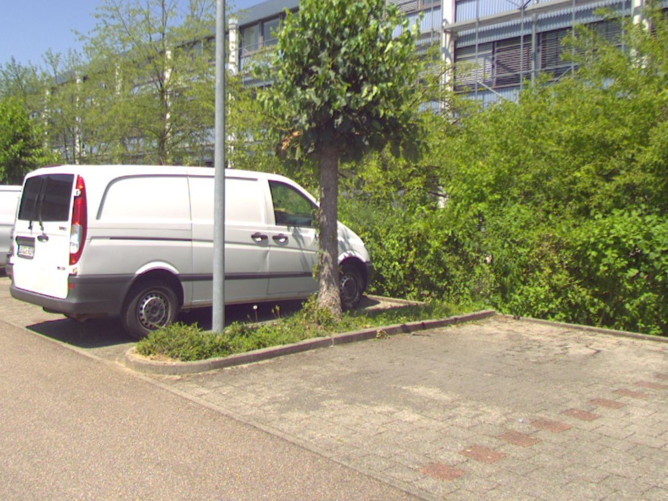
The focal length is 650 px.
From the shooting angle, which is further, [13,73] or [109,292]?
[13,73]

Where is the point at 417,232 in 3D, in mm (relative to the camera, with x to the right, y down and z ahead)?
(1175, -270, 9878)

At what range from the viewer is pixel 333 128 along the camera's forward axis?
22.6 ft

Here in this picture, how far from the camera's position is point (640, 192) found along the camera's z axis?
880 centimetres

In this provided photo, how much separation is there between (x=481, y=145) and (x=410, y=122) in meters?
4.82

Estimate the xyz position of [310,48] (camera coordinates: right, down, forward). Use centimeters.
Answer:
(-26, -213, 700)

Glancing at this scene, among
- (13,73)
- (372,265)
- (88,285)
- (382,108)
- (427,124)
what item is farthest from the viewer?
(13,73)

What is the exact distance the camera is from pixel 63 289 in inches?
250

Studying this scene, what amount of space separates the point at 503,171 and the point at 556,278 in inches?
96.6

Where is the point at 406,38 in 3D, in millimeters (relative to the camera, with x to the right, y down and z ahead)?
(713, -2090, 6692)

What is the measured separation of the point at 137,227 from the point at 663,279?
5790 millimetres

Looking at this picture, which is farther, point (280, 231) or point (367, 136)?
point (280, 231)

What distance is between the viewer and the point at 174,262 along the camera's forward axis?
6929 millimetres

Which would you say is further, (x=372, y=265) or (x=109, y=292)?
(x=372, y=265)

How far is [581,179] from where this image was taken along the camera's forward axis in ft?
30.6

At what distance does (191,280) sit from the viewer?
23.2ft

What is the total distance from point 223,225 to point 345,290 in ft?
5.80

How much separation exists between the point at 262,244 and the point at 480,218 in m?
3.63

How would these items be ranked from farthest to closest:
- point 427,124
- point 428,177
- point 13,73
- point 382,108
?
point 13,73, point 428,177, point 427,124, point 382,108

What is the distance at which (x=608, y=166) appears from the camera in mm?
9066

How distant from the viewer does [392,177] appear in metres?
13.6

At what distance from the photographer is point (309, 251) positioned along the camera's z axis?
8.53m

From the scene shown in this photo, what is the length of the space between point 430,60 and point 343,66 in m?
0.90
